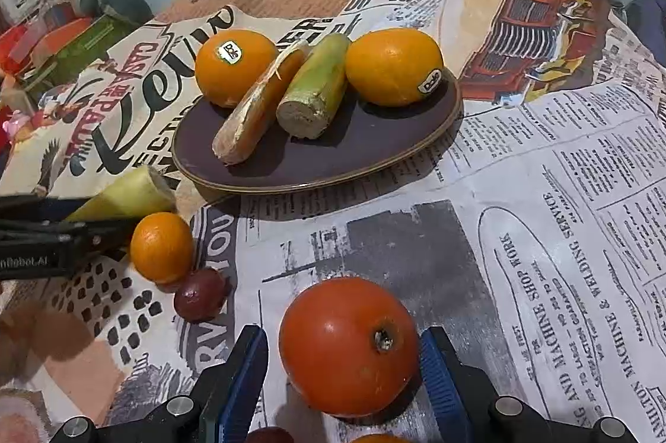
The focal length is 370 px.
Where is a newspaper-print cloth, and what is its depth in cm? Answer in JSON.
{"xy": [617, 209], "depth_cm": 14.6}
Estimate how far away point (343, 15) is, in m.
0.347
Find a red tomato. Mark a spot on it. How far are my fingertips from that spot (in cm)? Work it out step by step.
Where the fingertips would meet: pixel (343, 348), depth ≈ 12.9 cm
Red tomato: pixel (347, 346), depth ≈ 10.7 cm
Forward = object depth - fingertip depth = 10.7 - 12.9 = -2.2 cm
Right of the fingertips ≈ 0.1 cm
Down from the fingertips ≈ -0.7 cm
Straight-line distance = sqrt(forward^2 + right^2 + down^2) = sqrt((-2.2)^2 + 0.1^2 + (-0.7)^2) = 2.3 cm
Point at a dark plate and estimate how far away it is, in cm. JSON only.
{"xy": [327, 175], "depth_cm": 18.3}
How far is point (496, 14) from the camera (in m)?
0.267
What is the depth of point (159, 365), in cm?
15.1
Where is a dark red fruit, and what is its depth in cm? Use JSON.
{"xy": [200, 293], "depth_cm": 15.9}
